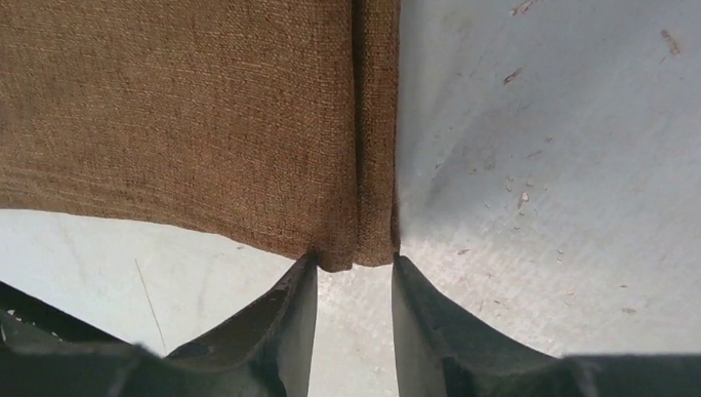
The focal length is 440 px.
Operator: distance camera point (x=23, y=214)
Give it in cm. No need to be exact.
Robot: 22 centimetres
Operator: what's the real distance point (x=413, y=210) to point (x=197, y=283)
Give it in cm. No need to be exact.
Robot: 11 centimetres
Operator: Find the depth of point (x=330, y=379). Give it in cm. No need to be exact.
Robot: 22 centimetres
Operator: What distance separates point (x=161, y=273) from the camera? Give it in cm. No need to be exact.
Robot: 21 centimetres
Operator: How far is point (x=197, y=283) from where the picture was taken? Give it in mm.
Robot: 207 millimetres
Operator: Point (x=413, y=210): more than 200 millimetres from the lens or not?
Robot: no
